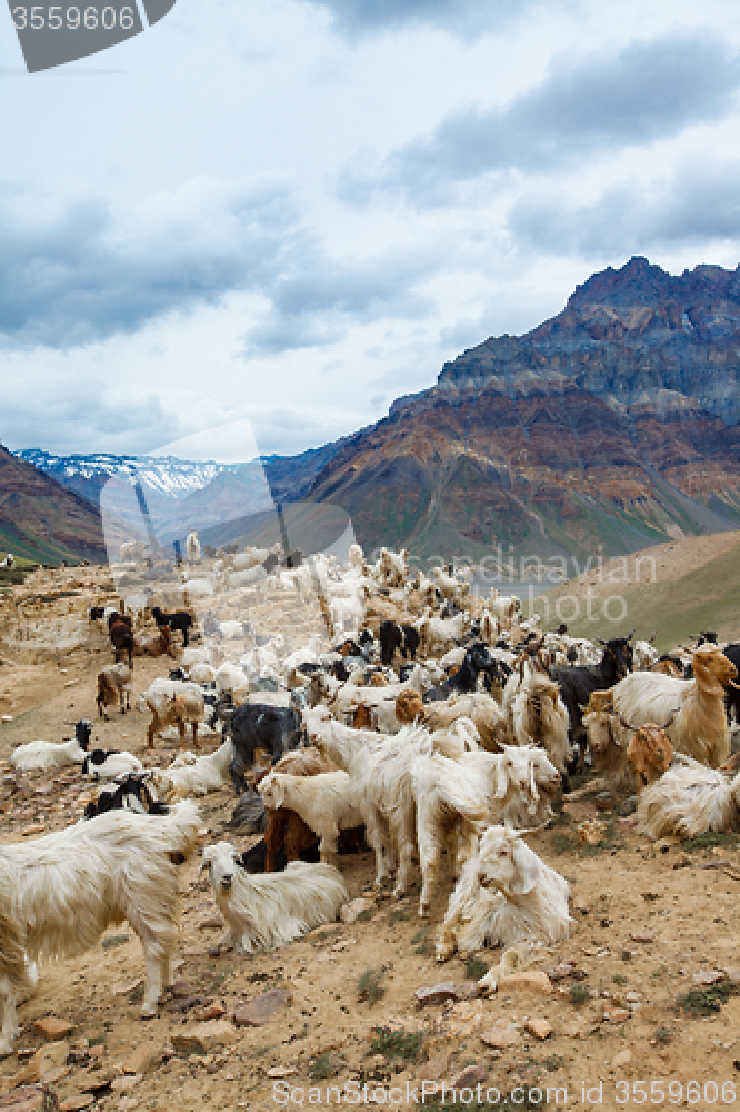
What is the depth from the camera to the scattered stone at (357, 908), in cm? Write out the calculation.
Edges: (339, 914), (375, 905)
Physical size across the line of sight: about 35.1 cm
Size in the image = sqrt((375 - 339)^2 + (914 - 905)^2) = 37 px
Focal length: about 670 px
Distance from the camera = focal length * physical size / size in the image = 670 * 35.1 / 37 = 635.6 cm
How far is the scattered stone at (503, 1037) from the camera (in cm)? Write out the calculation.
Edges: (480, 1037), (520, 1038)
Physical size across the line of sight: about 21.7 cm
Size in the image = sqrt((520 - 480)^2 + (1038 - 1037)^2) = 40 px
Distance from the camera = focal length * physical size / size in the image = 670 * 21.7 / 40 = 363.5 cm
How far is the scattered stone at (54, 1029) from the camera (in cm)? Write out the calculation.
Edges: (34, 1027), (74, 1027)
Physical size across the line of sight: about 30.2 cm
Size in the image = 74 - 34 = 40 px
Distance from the camera = focal length * physical size / size in the image = 670 * 30.2 / 40 = 505.9 cm
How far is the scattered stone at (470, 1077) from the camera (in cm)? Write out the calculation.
Edges: (453, 1085), (487, 1067)
Physical size across the line of sight: about 19.4 cm
Size in the image = sqrt((487 - 453)^2 + (1085 - 1067)^2) = 38 px
Distance from the camera = focal length * physical size / size in the image = 670 * 19.4 / 38 = 342.1 cm
